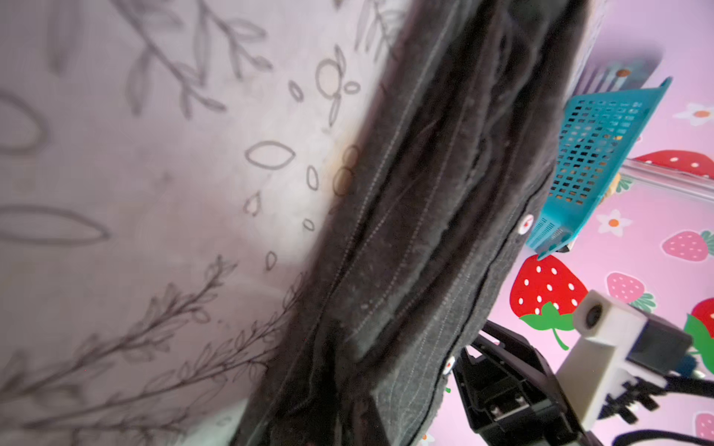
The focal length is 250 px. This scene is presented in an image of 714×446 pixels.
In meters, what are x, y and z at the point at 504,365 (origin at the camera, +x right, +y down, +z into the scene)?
(0.121, 0.095, 0.192)

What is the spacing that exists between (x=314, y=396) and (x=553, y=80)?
4.23 inches

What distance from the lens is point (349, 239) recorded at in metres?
0.072

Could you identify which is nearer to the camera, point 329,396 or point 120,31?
point 120,31

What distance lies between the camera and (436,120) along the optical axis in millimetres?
64

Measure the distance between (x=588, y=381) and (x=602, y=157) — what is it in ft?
1.247

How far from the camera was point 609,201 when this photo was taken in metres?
0.617

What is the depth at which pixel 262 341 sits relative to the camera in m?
0.072

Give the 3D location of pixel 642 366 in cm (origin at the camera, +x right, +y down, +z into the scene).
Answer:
(17.5, 7.3, 14.7)

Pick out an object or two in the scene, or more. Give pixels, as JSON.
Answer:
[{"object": "teal mesh basket", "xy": [595, 147]}]

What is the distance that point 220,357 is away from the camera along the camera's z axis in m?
0.062

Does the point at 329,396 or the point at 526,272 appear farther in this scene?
the point at 526,272

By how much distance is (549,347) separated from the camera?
2.063ft

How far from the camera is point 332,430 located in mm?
64

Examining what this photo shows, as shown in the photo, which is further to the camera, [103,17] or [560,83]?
[560,83]

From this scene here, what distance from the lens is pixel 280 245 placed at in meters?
0.060

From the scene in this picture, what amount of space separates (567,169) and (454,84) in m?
0.485

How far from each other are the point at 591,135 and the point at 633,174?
35.0 centimetres
